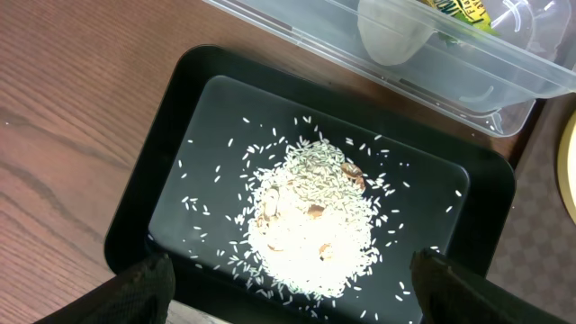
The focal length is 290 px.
Relative to the jaws, the side-to-side position of the black tray at column 225, row 89 is 6cm to the left.
As shown by the wrist cam, the gripper reaches the black tray at column 225, row 89 in aim by moving up.
Along the gripper's pointing direction, the black tray at column 225, row 89 lies ahead of the fingertips by 19cm.
